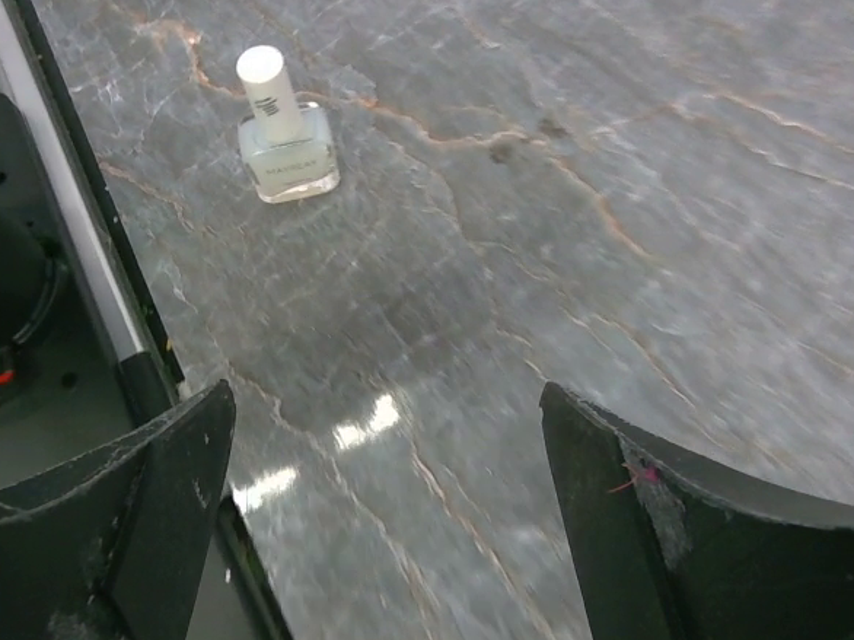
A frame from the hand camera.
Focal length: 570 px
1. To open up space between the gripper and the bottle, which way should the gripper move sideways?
right
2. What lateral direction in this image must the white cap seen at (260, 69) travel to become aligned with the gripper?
right
